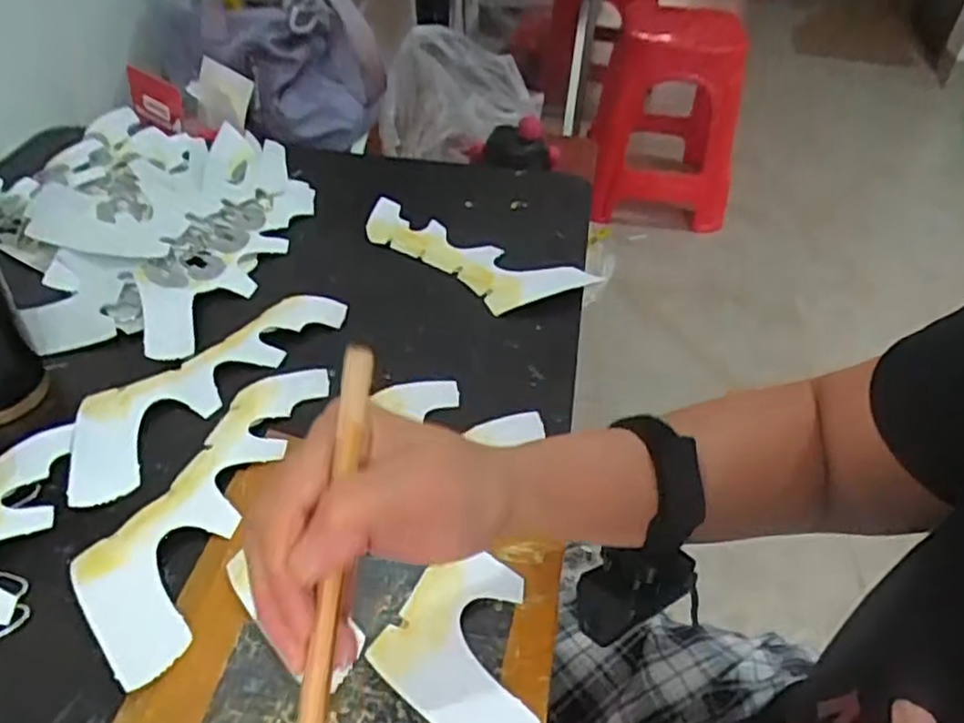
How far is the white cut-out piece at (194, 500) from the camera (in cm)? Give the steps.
Opposite edges: (328, 392), (92, 632)
Real span ≈ 20.7 cm
Apparent span = sqrt((328 - 92)^2 + (632 - 392)^2) = 337 px
Focal length ≈ 720 px
Depth = focal length * real span / apparent span = 720 * 20.7 / 337 = 44.2 cm
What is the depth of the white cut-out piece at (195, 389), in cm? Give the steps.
Opposite edges: (68, 504), (328, 298)
Real span ≈ 23.5 cm
Apparent span = sqrt((328 - 68)^2 + (504 - 298)^2) = 332 px
Depth = focal length * real span / apparent span = 720 * 23.5 / 332 = 51.0 cm
